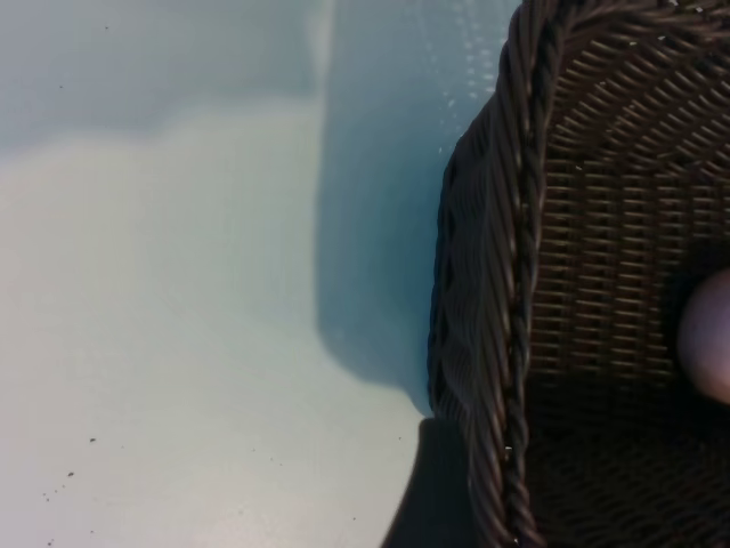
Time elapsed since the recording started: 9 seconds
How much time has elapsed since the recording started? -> The time elapsed since the recording started is 9 seconds.
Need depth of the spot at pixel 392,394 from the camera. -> 27.8 centimeters
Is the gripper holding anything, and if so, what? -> The gripper does not appear to be holding any object, although a dark part at the lower edge of the view appears close to the rim of the basket.
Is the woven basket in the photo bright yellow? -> No, the woven basket is dark brown.
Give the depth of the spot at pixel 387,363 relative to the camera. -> 27.7 centimeters
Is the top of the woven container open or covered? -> Open
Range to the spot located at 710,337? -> 29.3 centimeters
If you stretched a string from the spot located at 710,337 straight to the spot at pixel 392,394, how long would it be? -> 15.9 centimeters
